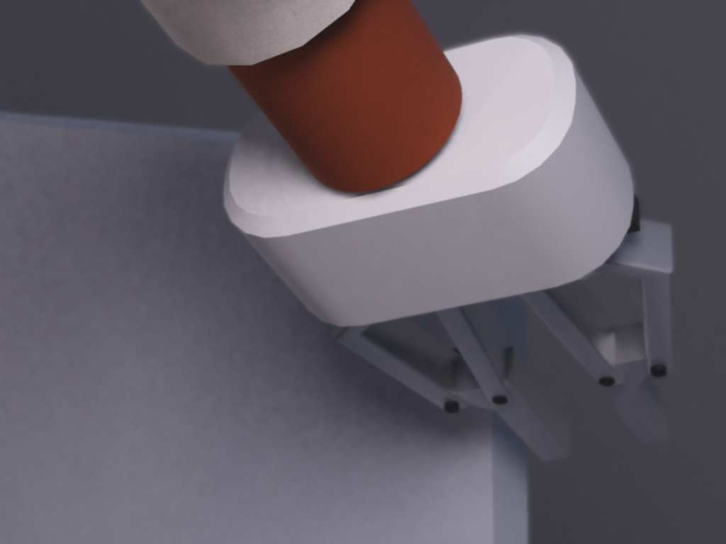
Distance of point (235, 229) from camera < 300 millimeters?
no
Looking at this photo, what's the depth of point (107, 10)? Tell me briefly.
The camera is 3342 millimeters from point (107, 10).
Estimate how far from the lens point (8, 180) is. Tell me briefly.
673 millimeters.
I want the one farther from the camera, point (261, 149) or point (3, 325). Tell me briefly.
The more distant is point (3, 325).
